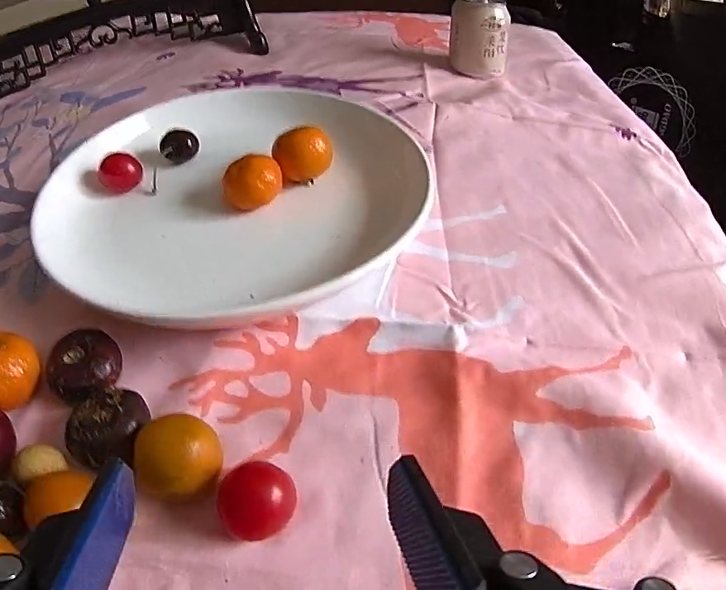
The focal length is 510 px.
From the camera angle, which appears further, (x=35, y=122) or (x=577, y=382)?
(x=35, y=122)

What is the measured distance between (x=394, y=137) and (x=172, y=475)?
265 mm

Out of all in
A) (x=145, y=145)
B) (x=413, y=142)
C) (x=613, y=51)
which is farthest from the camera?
(x=613, y=51)

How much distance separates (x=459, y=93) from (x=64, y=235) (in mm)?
382

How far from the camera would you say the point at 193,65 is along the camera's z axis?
524 millimetres

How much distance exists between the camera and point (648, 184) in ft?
1.215

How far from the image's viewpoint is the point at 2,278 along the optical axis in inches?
10.92

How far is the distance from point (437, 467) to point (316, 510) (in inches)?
2.17

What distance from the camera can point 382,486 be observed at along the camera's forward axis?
0.665 ft

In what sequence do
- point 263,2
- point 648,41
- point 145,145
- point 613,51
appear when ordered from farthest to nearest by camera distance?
1. point 613,51
2. point 648,41
3. point 263,2
4. point 145,145

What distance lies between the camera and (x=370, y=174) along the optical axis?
1.126 ft

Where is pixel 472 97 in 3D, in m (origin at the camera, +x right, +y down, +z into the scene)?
(0.110, -0.187, 0.453)

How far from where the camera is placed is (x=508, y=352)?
25.3 cm

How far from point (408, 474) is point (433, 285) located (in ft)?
0.613

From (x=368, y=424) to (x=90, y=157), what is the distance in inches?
11.03

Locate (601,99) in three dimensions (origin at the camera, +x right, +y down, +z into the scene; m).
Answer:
(0.267, -0.212, 0.483)

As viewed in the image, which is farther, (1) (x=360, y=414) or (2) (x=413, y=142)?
(2) (x=413, y=142)

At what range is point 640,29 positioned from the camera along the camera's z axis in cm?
197.3

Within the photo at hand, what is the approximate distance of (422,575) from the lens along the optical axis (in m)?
0.088

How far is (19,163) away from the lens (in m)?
0.386

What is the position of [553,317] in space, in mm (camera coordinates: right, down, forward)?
(107, 11, 272)

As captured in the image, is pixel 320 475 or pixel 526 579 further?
pixel 320 475

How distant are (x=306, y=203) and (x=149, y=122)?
15.8cm
